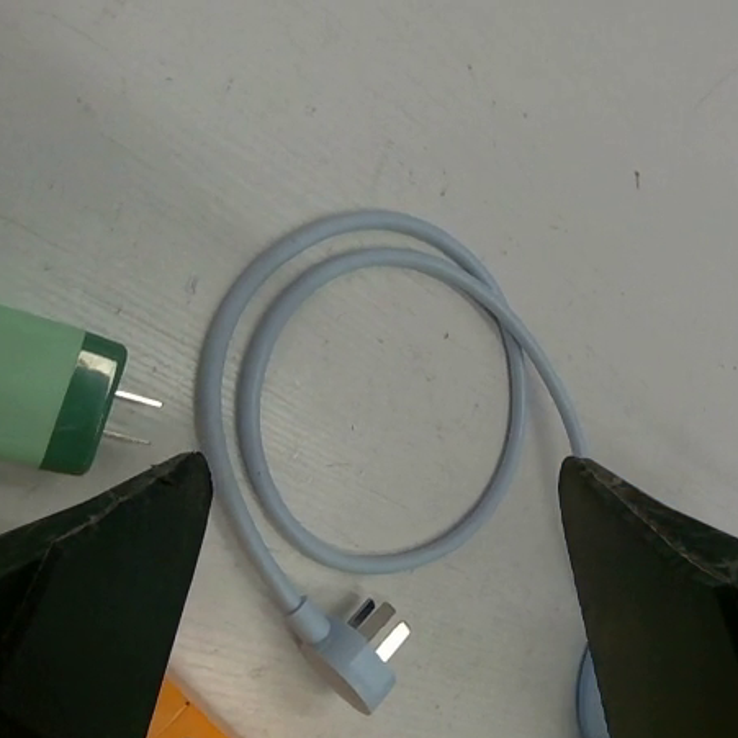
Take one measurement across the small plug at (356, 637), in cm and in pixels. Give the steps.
Real size ≈ 3.9 cm
Edge pixels: (321, 673), (390, 604)
Apparent size = √((390 - 321)² + (673 - 604)²) = 98 px
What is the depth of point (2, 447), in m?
0.17
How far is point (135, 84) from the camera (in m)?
0.21
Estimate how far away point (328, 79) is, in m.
0.25
